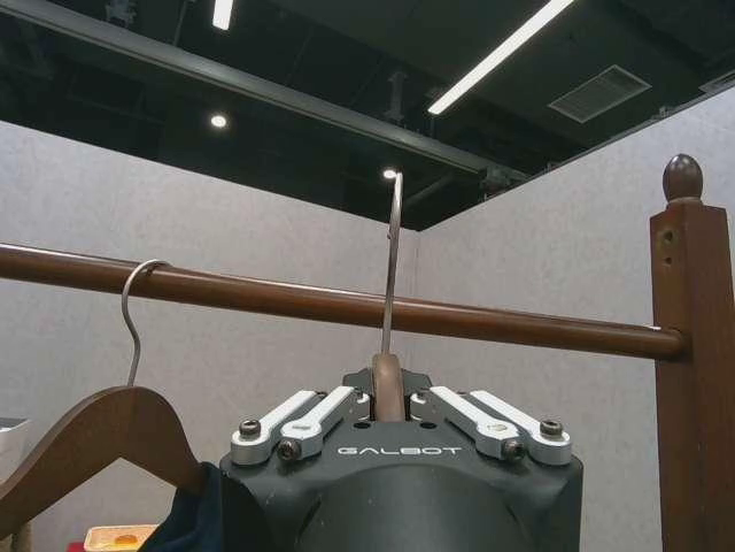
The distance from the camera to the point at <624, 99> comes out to 3.69 m.
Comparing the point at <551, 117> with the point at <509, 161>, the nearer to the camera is the point at <551, 117>.
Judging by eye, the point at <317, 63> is 4.19 m from the camera.
